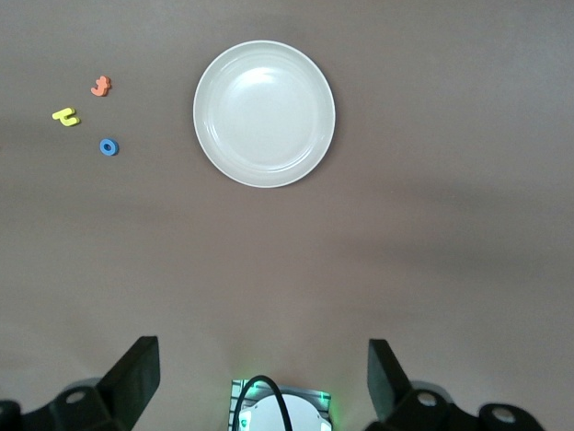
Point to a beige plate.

(x=264, y=114)

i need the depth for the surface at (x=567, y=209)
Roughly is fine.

~528 millimetres

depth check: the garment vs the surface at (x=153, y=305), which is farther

I can't spot any garment.

